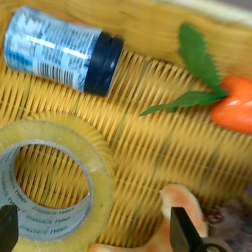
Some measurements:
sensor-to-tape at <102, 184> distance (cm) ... 19.4
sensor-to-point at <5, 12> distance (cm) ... 20.4
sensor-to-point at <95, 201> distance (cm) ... 19.6
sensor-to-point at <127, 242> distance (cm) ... 25.5
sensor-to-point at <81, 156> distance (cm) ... 19.0
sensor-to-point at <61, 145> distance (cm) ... 18.7
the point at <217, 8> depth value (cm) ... 15.6
